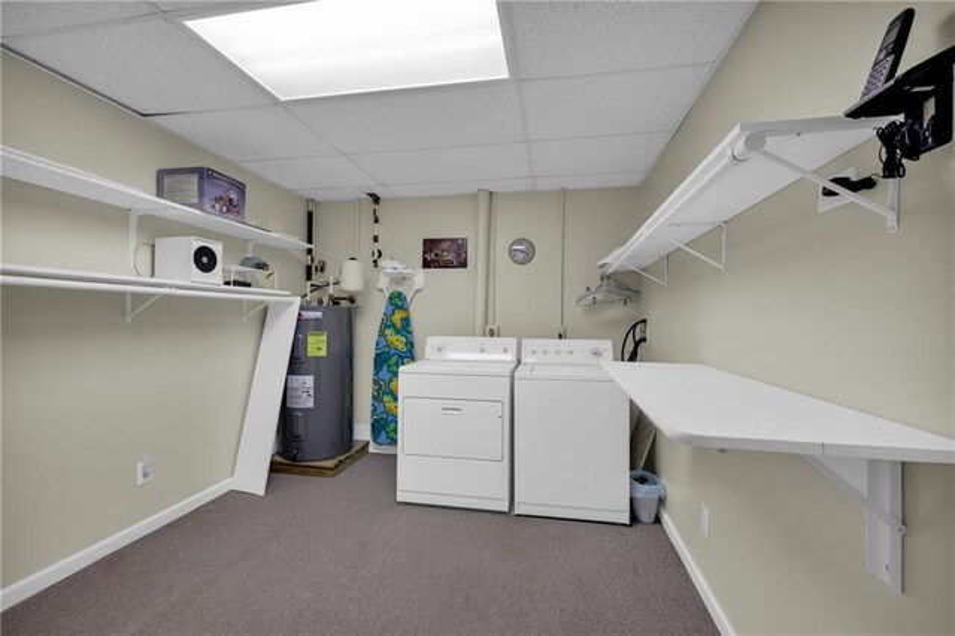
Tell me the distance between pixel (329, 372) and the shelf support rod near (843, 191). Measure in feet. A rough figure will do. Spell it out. eight feet
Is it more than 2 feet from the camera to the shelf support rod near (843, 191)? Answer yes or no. yes
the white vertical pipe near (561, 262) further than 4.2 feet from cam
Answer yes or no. yes
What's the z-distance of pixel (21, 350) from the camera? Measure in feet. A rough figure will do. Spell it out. five feet
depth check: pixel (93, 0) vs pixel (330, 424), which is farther pixel (330, 424)
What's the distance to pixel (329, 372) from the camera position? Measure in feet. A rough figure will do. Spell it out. nine feet
